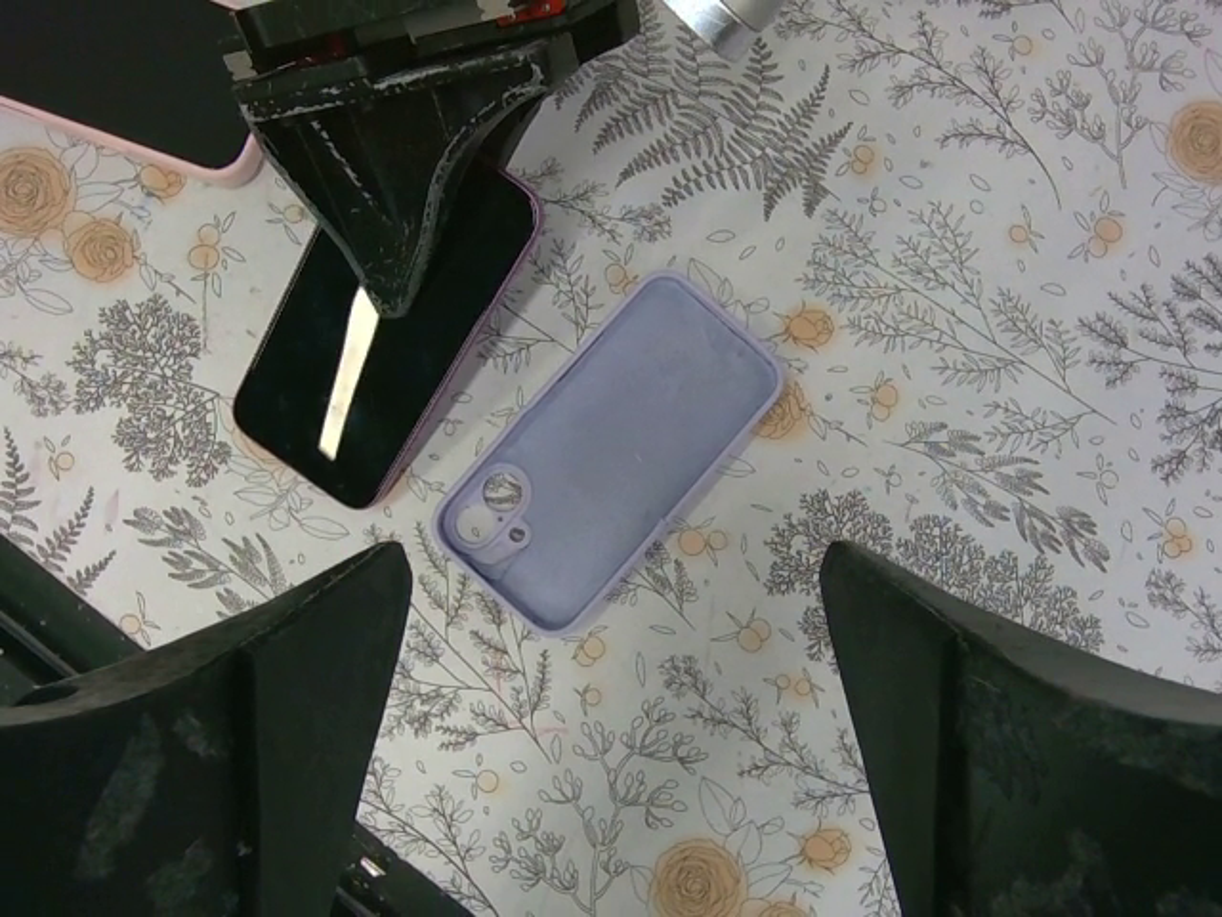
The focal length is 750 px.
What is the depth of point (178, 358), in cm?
31.3
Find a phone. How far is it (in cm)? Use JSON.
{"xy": [281, 402], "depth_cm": 29.9}
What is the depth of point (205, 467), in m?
0.310
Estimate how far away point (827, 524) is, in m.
0.321
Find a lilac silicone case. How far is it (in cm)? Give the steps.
Location: (634, 425)
Edge pixels: (489, 589), (730, 317)
Size in the image = √((730 − 489)² + (589 − 317)²) = 363 px
Real size ≈ 15.3 cm
Depth = focal length × real size / size in the image = 750 × 15.3 / 363 = 31.6 cm
